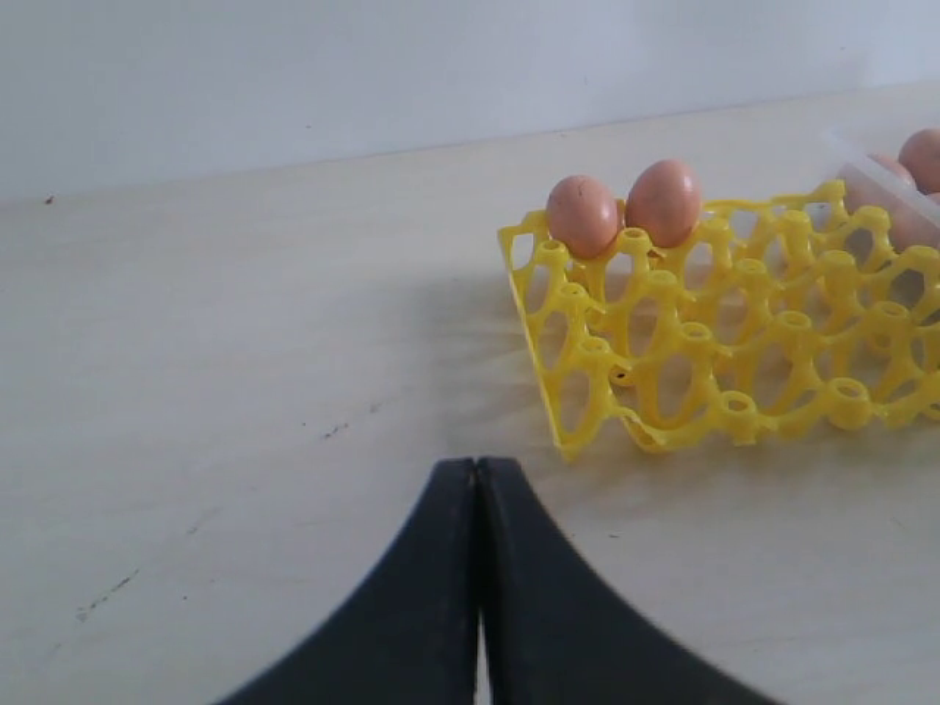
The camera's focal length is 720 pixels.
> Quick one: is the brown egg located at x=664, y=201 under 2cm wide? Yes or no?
no
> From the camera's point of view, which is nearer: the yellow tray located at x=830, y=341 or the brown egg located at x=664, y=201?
the yellow tray
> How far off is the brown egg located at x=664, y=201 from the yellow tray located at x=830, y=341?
11.6cm
